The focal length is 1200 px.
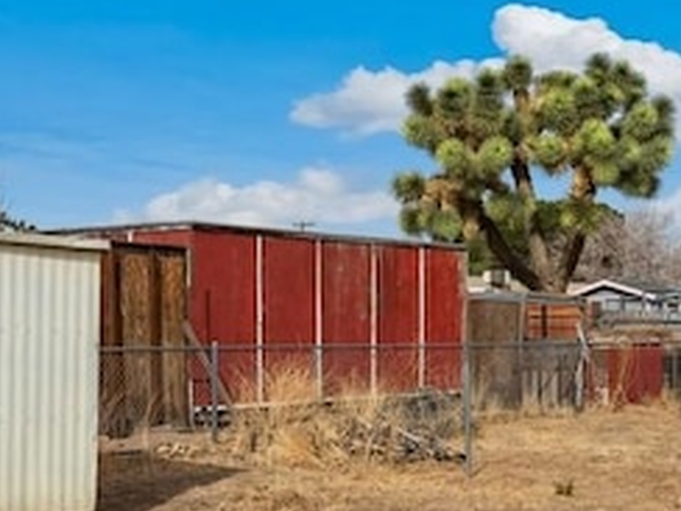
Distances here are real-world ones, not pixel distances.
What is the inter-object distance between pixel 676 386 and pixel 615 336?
1.91m

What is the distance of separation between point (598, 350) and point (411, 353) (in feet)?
14.8

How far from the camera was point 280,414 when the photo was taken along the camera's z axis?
50.0 ft

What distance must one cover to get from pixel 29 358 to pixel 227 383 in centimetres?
850

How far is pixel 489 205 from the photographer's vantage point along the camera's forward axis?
35478 mm

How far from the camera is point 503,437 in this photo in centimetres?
1764

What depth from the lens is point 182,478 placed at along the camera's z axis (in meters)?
12.9

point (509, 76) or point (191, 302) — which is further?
point (509, 76)

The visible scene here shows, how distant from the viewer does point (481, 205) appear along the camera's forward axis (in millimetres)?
35655

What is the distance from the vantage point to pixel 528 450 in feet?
52.2

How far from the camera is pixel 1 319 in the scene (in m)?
9.24

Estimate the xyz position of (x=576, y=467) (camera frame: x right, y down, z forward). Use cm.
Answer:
(283, 255, 1413)

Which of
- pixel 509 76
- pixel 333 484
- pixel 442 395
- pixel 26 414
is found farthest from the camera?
pixel 509 76

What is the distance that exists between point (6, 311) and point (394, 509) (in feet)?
12.5

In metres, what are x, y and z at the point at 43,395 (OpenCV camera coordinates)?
(-2.28, 1.09, 9.45)

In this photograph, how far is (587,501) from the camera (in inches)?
447

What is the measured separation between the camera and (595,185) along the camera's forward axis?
3454 centimetres

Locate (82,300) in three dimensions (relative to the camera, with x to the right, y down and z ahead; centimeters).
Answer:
(-204, 37, 976)

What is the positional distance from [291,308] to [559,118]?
57.0 ft

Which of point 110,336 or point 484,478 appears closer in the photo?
point 484,478

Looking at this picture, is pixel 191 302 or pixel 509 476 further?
pixel 191 302

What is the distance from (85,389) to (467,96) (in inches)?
1042

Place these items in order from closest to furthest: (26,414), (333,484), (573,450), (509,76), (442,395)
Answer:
(26,414)
(333,484)
(573,450)
(442,395)
(509,76)
